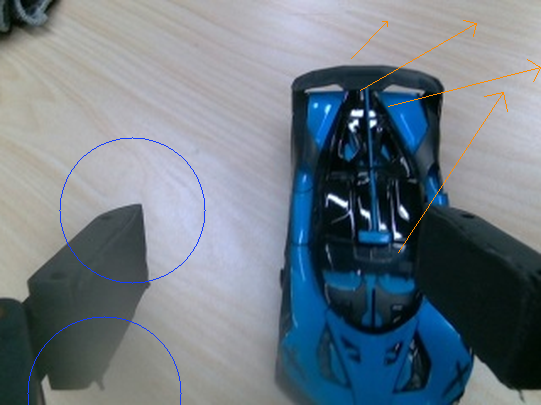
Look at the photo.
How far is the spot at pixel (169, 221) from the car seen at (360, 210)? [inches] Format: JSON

{"value_in": 3.6}

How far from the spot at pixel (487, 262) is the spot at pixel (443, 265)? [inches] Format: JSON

{"value_in": 0.5}

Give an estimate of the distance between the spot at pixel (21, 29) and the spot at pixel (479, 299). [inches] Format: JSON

{"value_in": 12.8}

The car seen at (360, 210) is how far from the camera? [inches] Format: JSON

{"value_in": 5.7}

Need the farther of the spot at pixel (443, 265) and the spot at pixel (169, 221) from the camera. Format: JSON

{"value": "spot at pixel (169, 221)"}

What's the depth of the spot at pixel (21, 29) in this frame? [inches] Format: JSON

{"value_in": 10.1}

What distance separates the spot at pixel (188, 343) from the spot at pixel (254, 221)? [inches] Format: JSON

{"value_in": 2.4}

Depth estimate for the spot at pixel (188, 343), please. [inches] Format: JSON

{"value_in": 6.0}

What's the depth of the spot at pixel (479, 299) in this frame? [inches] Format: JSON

{"value_in": 3.0}

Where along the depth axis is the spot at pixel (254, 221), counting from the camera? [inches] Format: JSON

{"value_in": 7.0}

